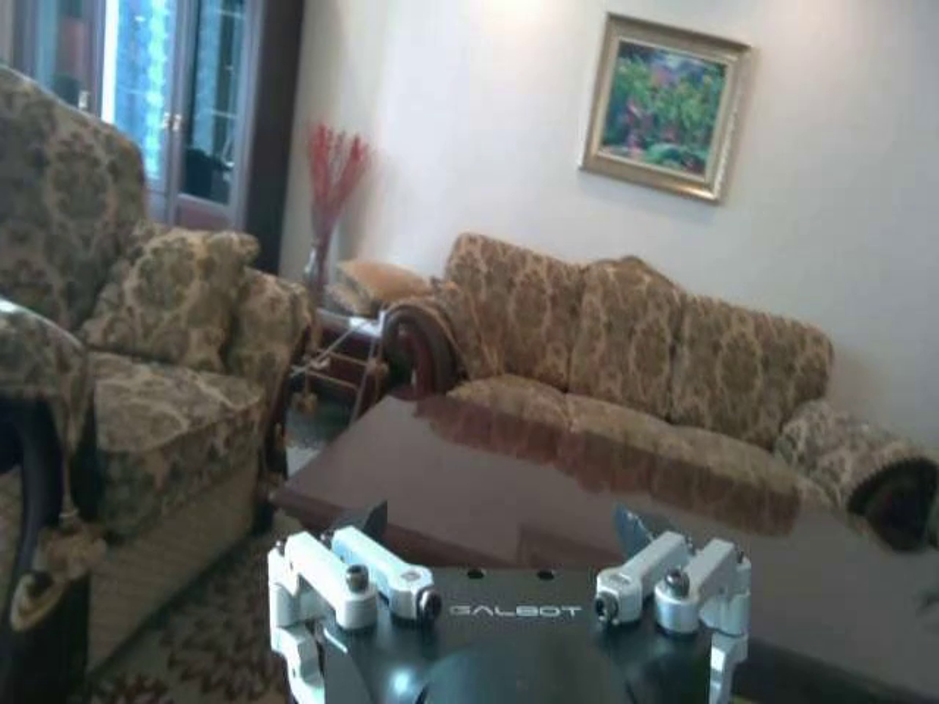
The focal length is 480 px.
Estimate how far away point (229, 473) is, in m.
1.33
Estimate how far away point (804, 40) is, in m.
2.50
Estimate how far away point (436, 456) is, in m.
1.13
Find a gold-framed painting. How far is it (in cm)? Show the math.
Pixel: (669, 81)
Edges: (594, 94), (737, 123)
Apparent span = √((737 - 594)² + (123 - 94)²) = 146 px
Physical span ≈ 77.6 cm
Distance from the camera = focal length · physical span / apparent span = 480 · 77.6 / 146 = 255.1 cm
